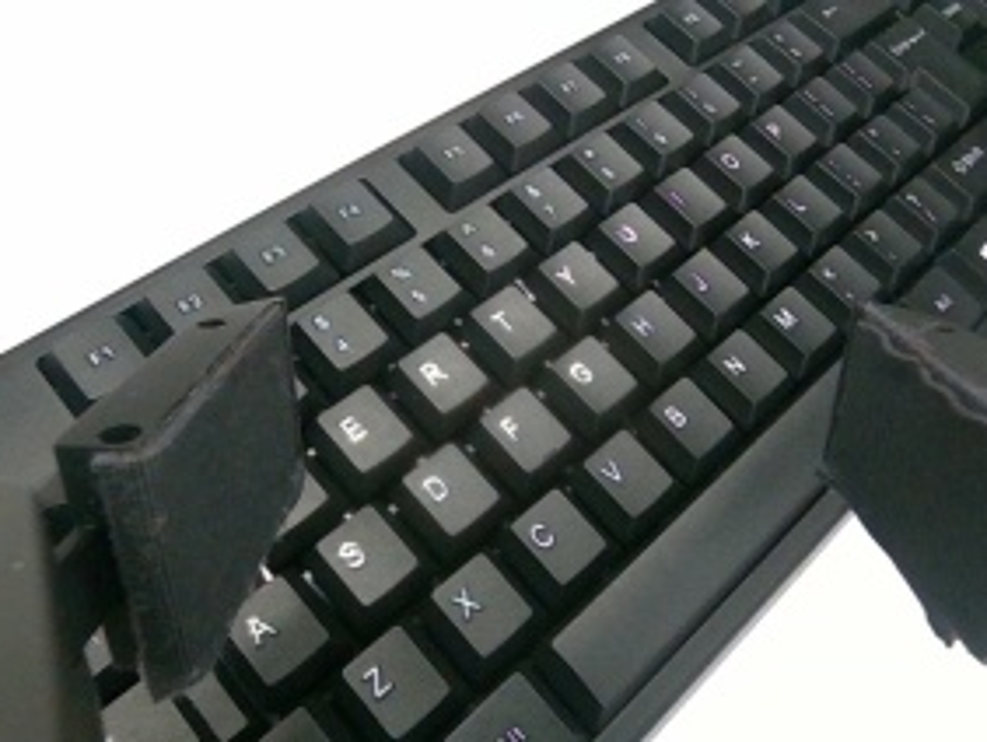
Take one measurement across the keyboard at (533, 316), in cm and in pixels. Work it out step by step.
Actual size: about 13.1 cm
Opposite edges: (427, 122), (717, 654)
Size in pixels = sqrt((717 - 427)^2 + (654 - 122)^2) = 606 px
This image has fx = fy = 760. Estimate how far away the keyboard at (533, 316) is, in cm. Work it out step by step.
Distance from the camera = focal length * actual size / size in pixels = 760 * 13.1 / 606 = 16.4 cm
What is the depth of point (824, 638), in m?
0.157
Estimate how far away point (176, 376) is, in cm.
8.4
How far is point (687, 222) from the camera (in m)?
0.173
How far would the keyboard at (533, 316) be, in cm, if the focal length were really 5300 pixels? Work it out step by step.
Distance from the camera = focal length * actual size / size in pixels = 5300 * 13.1 / 606 = 114.6 cm
